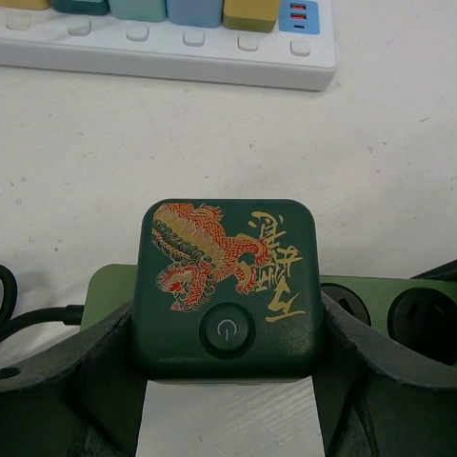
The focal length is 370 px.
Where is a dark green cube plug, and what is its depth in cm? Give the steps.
Location: (228, 307)
Edge pixels: (135, 290), (319, 290)
Apparent size = 319 − 135 = 184 px
Physical size ≈ 5.5 cm
Depth = focal length × physical size ÷ apparent size = 370 × 5.5 ÷ 184 = 11.1 cm
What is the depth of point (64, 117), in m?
0.28
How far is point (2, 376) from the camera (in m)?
0.07
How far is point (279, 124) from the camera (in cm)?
30.6
